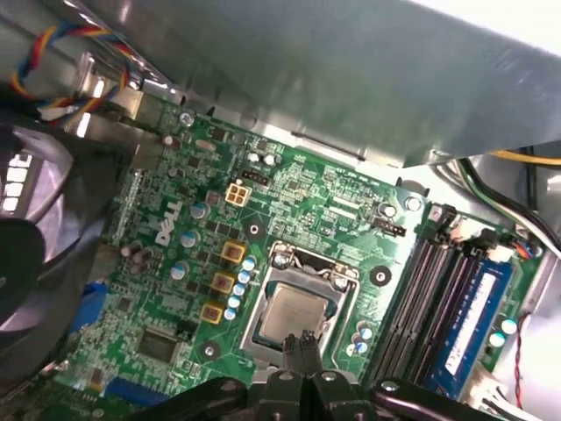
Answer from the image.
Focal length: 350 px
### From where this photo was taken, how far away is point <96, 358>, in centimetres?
Roughly 20.1 cm.

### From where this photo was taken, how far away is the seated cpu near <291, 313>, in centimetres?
Roughly 19.1 cm.

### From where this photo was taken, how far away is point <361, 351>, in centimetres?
Roughly 19.2 cm.

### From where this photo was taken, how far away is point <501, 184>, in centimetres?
Roughly 20.0 cm.

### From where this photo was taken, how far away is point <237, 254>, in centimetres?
Roughly 18.9 cm.

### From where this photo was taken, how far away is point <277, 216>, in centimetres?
Roughly 19.4 cm.

